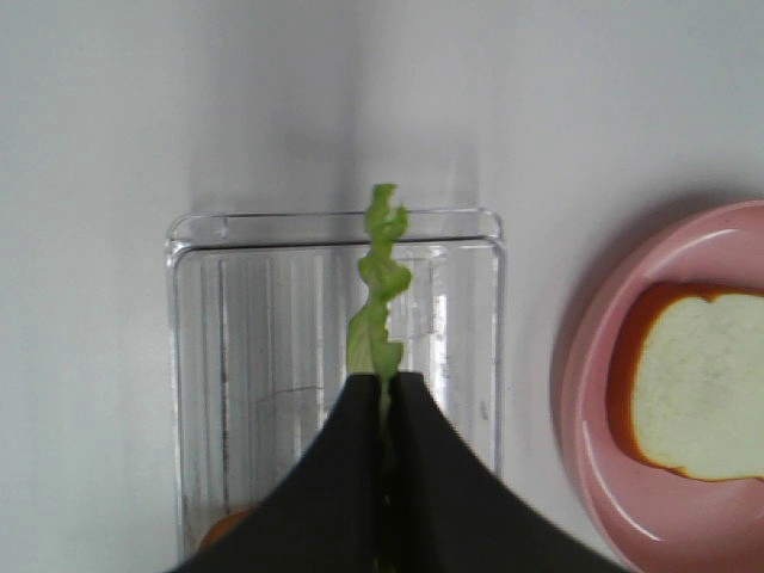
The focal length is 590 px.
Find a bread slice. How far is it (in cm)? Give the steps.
Pixel: (685, 384)
Opposite edges: (685, 284), (685, 475)
Apparent size = 475 − 284 = 191 px
Actual size ≈ 10.0 cm
Distance from the camera = focal length × actual size / apparent size = 590 × 10.0 / 191 = 30.9 cm
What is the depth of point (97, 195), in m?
0.251
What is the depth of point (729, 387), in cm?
31.1
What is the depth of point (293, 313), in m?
0.276
